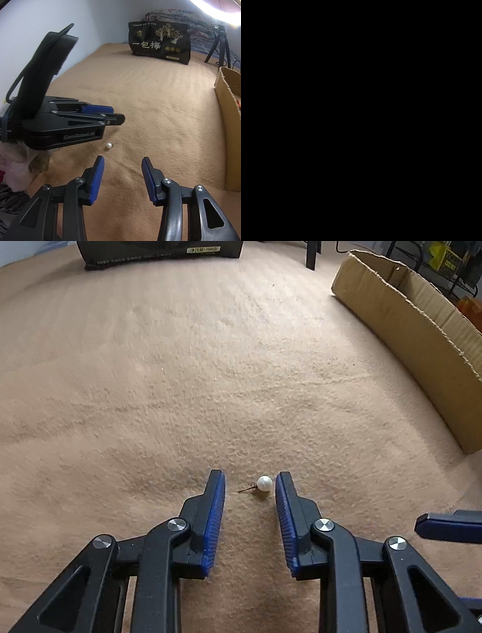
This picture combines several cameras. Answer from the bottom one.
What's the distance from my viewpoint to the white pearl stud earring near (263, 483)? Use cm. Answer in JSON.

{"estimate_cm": 13.3}

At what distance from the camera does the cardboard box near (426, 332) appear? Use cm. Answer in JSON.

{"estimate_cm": 16.2}

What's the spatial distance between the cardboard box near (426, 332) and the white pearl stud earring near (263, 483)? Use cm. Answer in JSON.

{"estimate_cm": 19.8}

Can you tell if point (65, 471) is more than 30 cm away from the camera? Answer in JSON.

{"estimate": false}

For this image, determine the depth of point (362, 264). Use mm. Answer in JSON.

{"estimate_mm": 190}

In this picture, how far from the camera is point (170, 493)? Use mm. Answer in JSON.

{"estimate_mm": 126}

